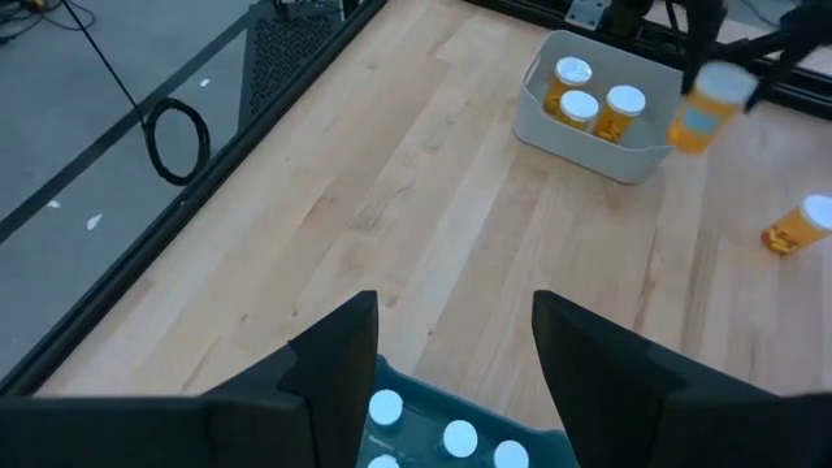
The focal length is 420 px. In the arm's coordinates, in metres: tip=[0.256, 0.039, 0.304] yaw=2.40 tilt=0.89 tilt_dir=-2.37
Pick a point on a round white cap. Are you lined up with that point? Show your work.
Round white cap: pixel (460, 433)
Where the gripper would land, going straight down: (406, 437)
Error right in the image ≈ 0.040 m
Error up in the image ≈ -0.002 m
Image right, in the arm's axes = (cos(yaw), sin(yaw)) = (cos(2.40), sin(2.40)) = (-0.737, 0.675)
Image up, in the arm's axes = (-sin(yaw), cos(yaw)) = (-0.675, -0.737)
Move = error right × image right + error up × image up = 0.040 × (-0.737, 0.675) + (-0.002) × (-0.675, -0.737) = (-0.028, 0.028) m
Target = tip + move = (0.256, 0.039) + (-0.028, 0.028) = (0.228, 0.067) m
Length of the move = √((-0.028)² + 0.028²) = 0.040 m
Lined up (within 0.02 m)? 0.040 ≥ 0.02, so no
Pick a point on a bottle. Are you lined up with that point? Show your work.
Bottle: pixel (726, 83)
Where the gripper would land, going straight down: (406, 437)
Error right in the image ≈ 0.250 m
Error up in the image ≈ 0.247 m
Image right, in the arm's axes = (cos(yaw), sin(yaw)) = (cos(2.40), sin(2.40)) = (-0.737, 0.675)
Image up, in the arm's axes = (-sin(yaw), cos(yaw)) = (-0.675, -0.737)
Move = error right × image right + error up × image up = 0.250 × (-0.737, 0.675) + 0.247 × (-0.675, -0.737) = (-0.351, -0.013) m
Target = tip + move = (0.256, 0.039) + (-0.351, -0.013) = (-0.095, 0.026) m
Length of the move = √((-0.351)² + (-0.013)²) = 0.351 m
Lined up (within 0.02 m)? 0.351 ≥ 0.02, so no
